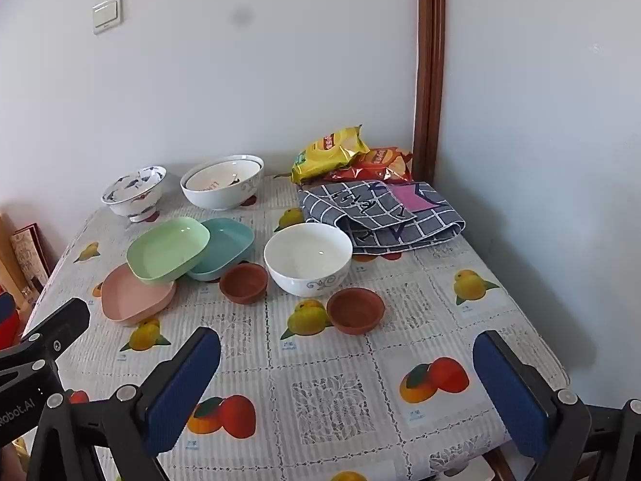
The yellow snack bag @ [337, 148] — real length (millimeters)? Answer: 170
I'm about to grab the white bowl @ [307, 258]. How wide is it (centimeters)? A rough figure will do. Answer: 12
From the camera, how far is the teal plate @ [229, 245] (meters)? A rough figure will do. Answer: 0.51
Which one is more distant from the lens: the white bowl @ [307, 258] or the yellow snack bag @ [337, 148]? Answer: yellow snack bag
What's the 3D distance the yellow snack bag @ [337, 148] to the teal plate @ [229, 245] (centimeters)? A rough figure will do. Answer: 31
